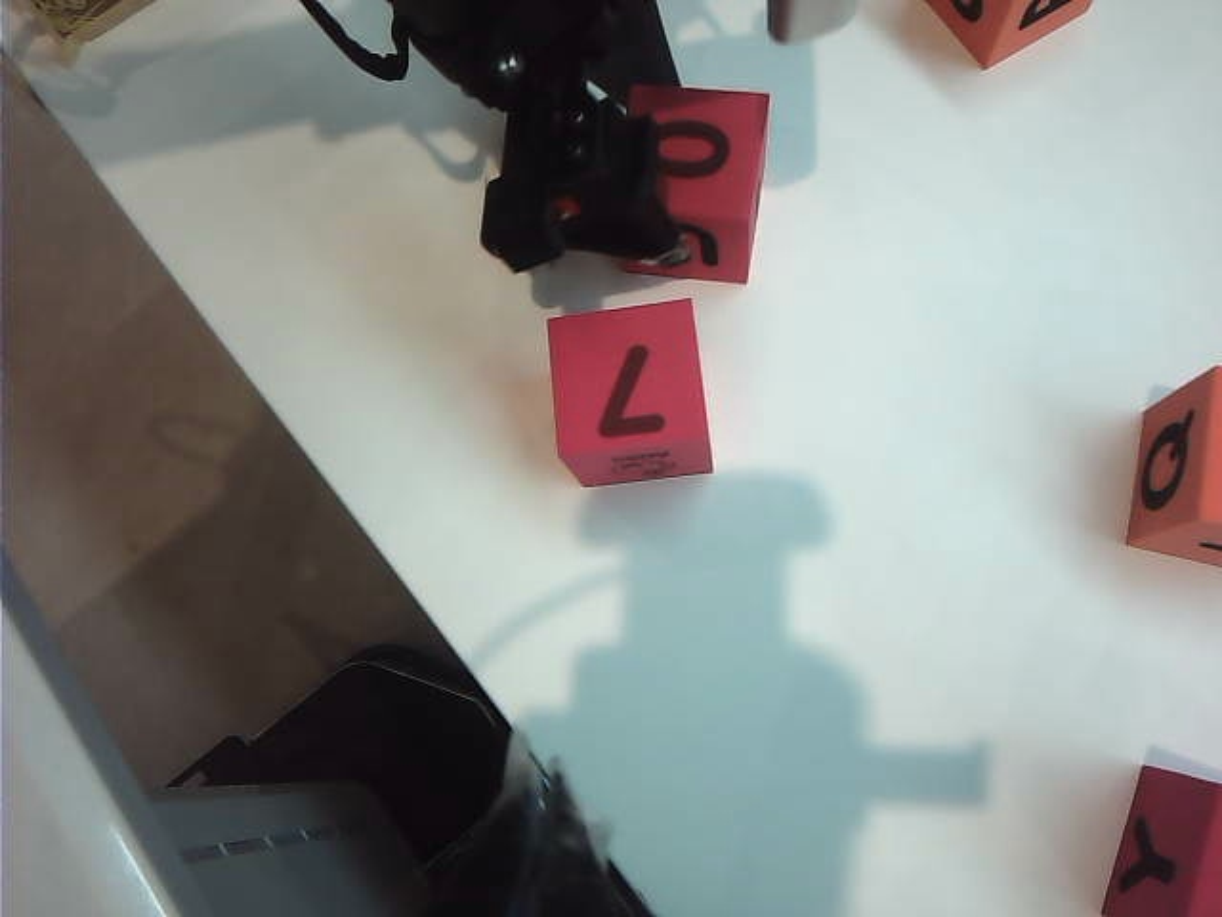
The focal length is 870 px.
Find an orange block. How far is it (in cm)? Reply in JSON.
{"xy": [1177, 491], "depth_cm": 27.6}
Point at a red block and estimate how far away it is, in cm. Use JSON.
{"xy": [625, 363], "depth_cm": 29.2}
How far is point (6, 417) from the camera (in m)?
1.243
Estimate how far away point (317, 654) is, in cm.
111.3
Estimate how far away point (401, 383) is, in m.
0.356
